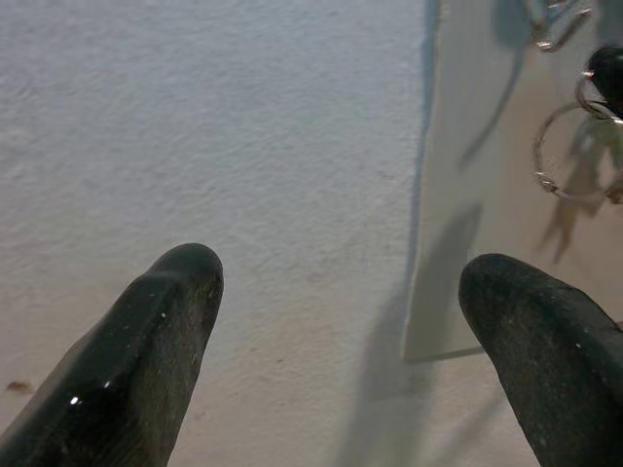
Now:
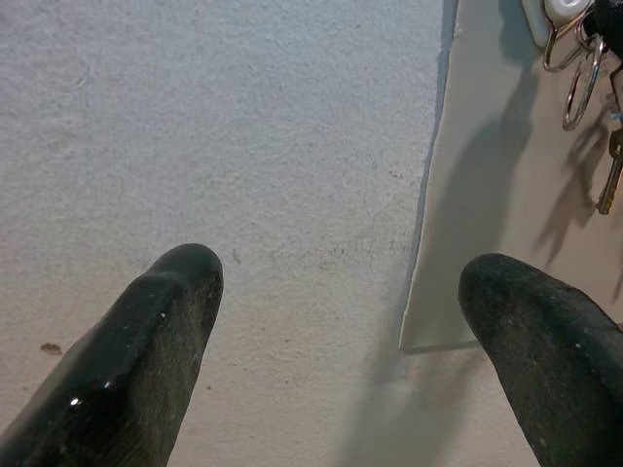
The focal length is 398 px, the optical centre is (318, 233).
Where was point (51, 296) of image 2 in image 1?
[13, 329]
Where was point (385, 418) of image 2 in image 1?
[392, 435]
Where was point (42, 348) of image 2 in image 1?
[9, 387]
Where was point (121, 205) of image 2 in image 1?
[83, 226]
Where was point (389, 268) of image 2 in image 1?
[386, 275]
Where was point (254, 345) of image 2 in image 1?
[244, 368]
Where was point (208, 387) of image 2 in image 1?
[199, 415]
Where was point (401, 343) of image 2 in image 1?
[404, 355]
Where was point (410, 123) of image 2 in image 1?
[397, 117]
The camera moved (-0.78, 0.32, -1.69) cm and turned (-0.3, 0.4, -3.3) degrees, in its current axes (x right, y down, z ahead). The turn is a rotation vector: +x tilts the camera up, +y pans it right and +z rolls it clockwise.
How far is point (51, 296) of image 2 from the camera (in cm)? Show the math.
In image 1: (13, 329)
Lens distortion: small
With the camera's turn undone = (13, 329) rotated by (0.3, -0.4, 3.3) degrees = (4, 309)
Disparity in x = 4 − 51 = -47 px
Pixels from centre = 4 − 318 = -314 px
Depth = (focal length × move right − pixels from centre × move ahead) / disparity = (398 × (-0.78) − (-314) × (-1.69)) / (-47) = (-310.44 − 530.66) / (-47) = -841.1 / (-47) = 17.9 cm
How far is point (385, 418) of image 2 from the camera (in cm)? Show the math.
In image 1: (392, 435)
Lens distortion: small
With the camera's turn undone = (392, 435) rotated by (0.3, -0.4, 3.3) degrees = (377, 436)
Disparity in y = 436 − 418 = 18 px
Pixels from centre = 436 − 233 = 203 px
Depth = (focal length × move down − pixels from centre × move ahead) / disparity = (398 × 0.32 − 203 × (-1.69)) / 18 = (127.36 − (-343.07)) / 18 = 470.43 / 18 = 26.1 cm
